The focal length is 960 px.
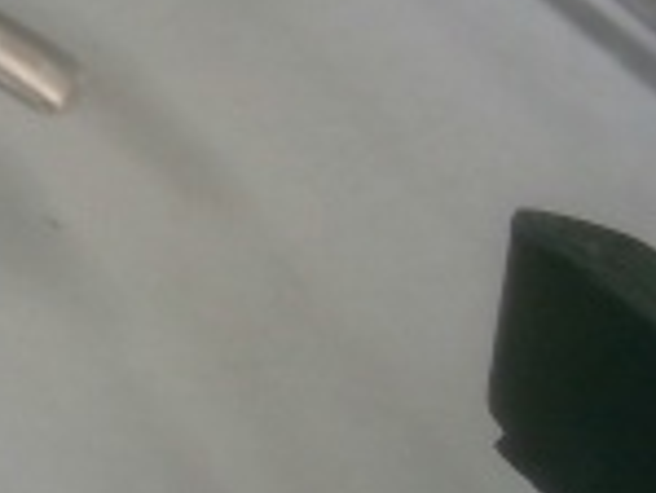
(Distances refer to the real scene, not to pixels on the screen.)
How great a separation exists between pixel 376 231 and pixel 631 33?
3.16 inches

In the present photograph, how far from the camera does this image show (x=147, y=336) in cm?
20.2

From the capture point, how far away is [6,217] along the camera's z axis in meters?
0.21

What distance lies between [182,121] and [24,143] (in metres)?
0.04

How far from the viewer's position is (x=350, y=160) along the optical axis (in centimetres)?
22.3

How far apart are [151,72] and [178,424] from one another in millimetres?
87

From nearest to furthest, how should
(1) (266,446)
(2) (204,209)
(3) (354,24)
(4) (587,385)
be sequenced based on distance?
1. (4) (587,385)
2. (1) (266,446)
3. (2) (204,209)
4. (3) (354,24)

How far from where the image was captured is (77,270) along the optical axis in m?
0.21

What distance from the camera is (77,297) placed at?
0.669 feet

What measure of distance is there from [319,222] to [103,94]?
6.1 cm

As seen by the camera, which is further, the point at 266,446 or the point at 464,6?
the point at 464,6

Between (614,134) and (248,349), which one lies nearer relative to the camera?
(248,349)

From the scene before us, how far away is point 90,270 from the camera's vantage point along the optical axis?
0.21 metres

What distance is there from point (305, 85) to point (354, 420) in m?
0.08

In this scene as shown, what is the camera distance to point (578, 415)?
96 mm

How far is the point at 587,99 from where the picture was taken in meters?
0.23

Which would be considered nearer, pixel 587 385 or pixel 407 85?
pixel 587 385

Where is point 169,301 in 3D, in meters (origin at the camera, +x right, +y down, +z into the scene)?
(-0.034, 0.012, 0.205)

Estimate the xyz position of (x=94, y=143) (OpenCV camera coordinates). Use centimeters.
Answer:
(-5.5, -2.4, 22.0)

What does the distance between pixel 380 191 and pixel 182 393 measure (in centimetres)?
6.3

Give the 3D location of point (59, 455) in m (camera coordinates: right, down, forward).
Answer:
(-0.054, 0.043, 0.189)

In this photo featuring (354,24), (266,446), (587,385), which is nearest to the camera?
(587,385)

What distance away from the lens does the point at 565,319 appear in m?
0.10
